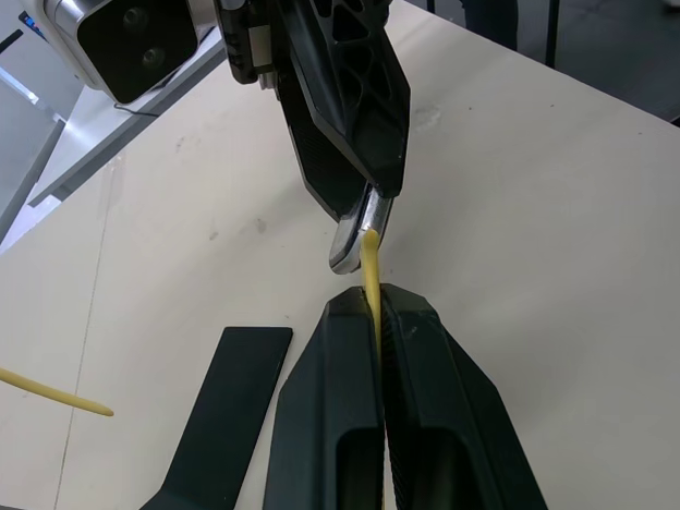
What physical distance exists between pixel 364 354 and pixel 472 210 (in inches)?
7.00

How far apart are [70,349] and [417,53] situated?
0.41 meters

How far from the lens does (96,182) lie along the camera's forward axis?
0.65 m

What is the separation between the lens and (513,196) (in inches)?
8.61

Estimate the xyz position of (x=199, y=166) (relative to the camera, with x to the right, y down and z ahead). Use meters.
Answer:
(-0.153, -0.096, 0.465)

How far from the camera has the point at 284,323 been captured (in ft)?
0.85

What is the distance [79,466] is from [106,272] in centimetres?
21.2

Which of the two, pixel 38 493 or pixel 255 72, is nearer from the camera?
pixel 255 72

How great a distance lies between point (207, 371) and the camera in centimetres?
26.4

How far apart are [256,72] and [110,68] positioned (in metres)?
0.05

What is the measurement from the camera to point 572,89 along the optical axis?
0.783 feet

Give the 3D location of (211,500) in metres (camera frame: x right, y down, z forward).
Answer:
(-0.063, 0.121, 0.207)

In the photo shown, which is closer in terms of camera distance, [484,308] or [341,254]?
[341,254]

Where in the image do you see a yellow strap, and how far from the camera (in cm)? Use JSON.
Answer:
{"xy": [371, 268], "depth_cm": 9.3}

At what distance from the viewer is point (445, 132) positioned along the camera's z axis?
0.28 metres

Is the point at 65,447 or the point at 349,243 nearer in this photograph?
the point at 349,243

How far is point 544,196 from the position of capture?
0.21m

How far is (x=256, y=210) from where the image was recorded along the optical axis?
34.7cm
